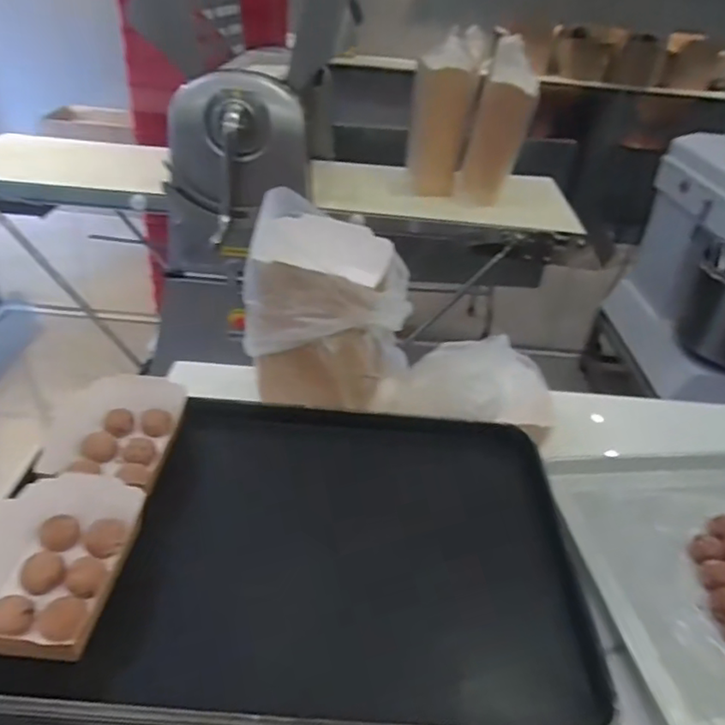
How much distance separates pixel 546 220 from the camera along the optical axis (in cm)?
189.2

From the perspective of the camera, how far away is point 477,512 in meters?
0.57

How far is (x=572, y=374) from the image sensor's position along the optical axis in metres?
2.75

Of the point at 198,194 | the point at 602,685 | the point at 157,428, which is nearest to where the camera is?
the point at 602,685

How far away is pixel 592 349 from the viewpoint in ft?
8.73

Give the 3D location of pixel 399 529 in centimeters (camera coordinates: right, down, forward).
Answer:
(3.6, 15.9, 57.3)

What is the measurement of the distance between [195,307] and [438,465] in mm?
1375

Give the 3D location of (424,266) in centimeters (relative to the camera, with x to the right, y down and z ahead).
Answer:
(23.1, -35.5, 223.7)

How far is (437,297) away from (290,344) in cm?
126.1

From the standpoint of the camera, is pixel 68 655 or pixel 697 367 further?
pixel 697 367

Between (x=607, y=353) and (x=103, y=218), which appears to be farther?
(x=607, y=353)

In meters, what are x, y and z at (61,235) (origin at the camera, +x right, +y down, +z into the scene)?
(-0.993, -0.420, 1.984)

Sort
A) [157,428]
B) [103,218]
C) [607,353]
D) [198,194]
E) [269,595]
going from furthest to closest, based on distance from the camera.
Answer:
[607,353] > [103,218] > [198,194] > [157,428] > [269,595]

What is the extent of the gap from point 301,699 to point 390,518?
177 millimetres

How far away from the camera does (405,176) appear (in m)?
1.95

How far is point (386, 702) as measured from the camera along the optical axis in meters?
0.53

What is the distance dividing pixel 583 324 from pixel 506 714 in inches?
92.71

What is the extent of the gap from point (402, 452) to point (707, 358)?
178.5cm

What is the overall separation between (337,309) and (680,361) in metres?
1.63

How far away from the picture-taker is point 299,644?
0.56 meters

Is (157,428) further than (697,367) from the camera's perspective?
No

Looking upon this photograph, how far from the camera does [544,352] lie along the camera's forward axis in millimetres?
2788

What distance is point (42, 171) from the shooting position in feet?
5.63
